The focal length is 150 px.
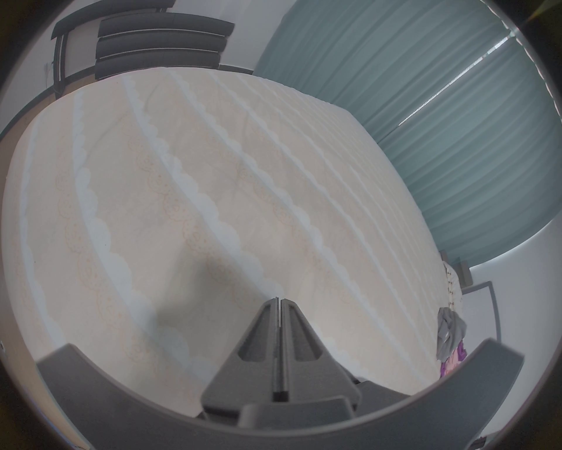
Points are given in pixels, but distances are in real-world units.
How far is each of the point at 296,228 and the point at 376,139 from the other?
1.493 metres

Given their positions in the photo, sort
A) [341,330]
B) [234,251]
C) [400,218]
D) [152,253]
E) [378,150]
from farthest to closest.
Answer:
[378,150] > [400,218] > [341,330] > [234,251] > [152,253]

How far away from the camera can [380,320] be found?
0.178 meters

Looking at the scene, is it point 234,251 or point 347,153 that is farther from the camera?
point 347,153

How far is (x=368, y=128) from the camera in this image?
111.1 centimetres

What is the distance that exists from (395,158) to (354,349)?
152.0cm

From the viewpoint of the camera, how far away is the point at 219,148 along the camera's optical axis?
0.493 ft

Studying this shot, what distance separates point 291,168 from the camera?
0.199m

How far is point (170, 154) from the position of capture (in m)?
0.115

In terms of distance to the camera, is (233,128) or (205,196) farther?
(233,128)

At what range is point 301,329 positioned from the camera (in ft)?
0.212

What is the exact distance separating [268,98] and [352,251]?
34.7 cm

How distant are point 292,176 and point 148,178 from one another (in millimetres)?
158

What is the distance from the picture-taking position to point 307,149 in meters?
0.245

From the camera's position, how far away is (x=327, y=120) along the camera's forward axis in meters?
0.419

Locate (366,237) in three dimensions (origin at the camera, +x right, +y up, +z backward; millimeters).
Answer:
(145, -21, -234)

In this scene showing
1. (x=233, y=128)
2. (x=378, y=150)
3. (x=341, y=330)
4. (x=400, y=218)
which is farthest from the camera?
(x=378, y=150)

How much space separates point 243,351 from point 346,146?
1.571ft

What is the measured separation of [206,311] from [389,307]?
271 millimetres

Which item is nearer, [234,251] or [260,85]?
[234,251]

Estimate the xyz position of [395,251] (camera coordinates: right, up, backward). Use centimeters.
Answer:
(25.9, -6.0, -28.8)

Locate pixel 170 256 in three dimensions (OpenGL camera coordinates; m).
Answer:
(-0.075, -0.022, -0.088)

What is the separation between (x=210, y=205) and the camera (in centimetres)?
11.8
